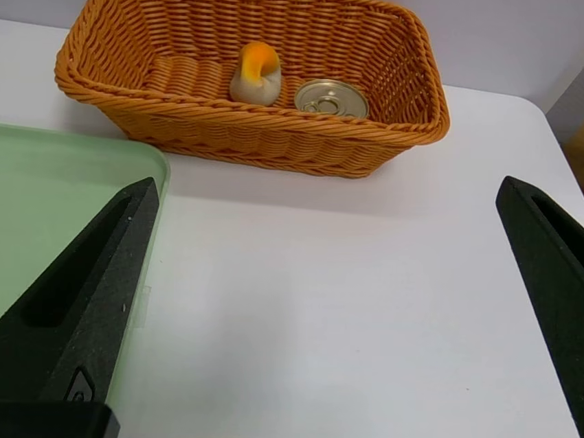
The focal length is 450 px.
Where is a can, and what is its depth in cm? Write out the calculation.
Location: (330, 97)
Opposite edges: (296, 92), (367, 102)
Size in the image = sqrt((367 - 296)^2 + (102 - 92)^2) = 72 px
Actual size ≈ 6.5 cm
Depth = focal length * actual size / size in the image = 450 * 6.5 / 72 = 40.6 cm
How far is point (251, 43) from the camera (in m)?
0.420
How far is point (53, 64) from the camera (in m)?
0.445
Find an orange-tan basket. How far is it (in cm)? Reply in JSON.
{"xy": [169, 20], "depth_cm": 44.0}
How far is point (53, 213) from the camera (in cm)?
33.9
